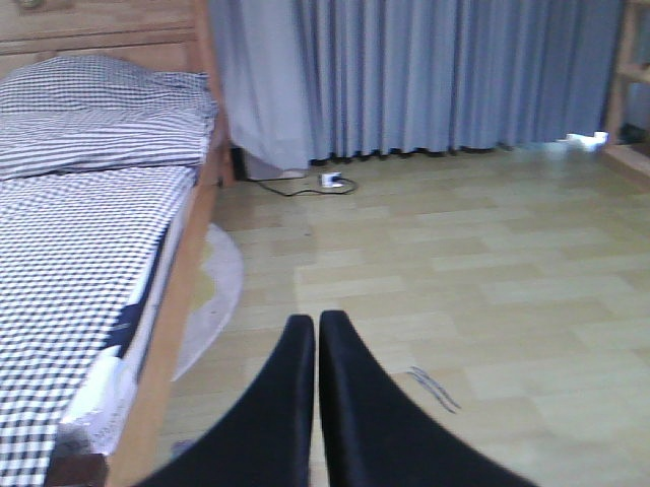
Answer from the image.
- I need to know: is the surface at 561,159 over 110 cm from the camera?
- yes
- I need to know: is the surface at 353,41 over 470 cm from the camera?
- no
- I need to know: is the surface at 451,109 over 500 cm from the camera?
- no
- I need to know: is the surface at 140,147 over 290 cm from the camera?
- no
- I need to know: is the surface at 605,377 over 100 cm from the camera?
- yes
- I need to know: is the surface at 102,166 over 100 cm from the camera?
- yes
